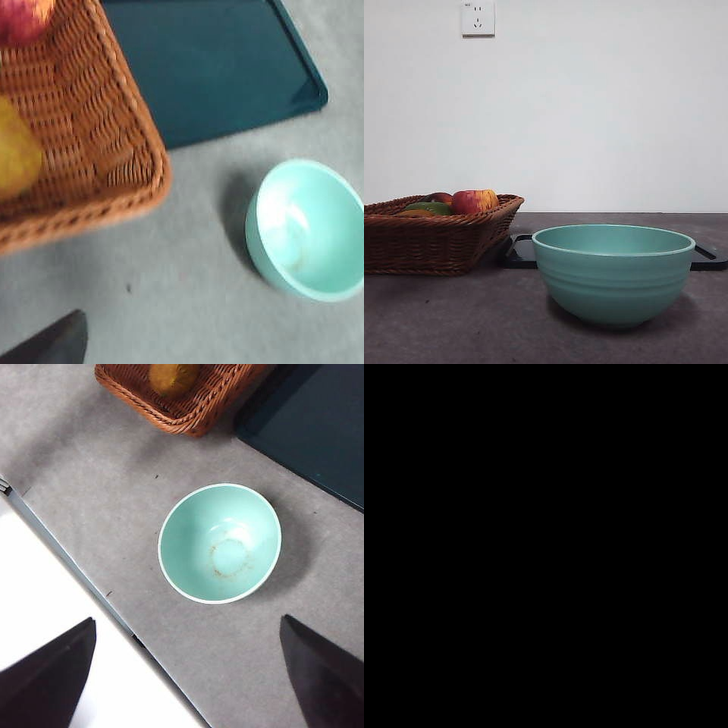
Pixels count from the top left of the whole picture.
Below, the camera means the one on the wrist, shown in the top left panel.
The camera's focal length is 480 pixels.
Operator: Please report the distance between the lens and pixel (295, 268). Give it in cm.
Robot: Maybe 43.2 centimetres.
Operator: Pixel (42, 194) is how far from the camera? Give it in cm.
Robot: About 36.3 centimetres.
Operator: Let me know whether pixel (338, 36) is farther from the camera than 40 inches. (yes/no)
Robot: No
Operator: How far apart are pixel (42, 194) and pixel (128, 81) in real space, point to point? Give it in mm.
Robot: Roughly 103 millimetres in a straight line.
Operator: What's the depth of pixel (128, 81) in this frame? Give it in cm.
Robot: That's 36.7 centimetres.
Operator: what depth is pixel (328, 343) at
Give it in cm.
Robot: About 41.7 centimetres from the camera.
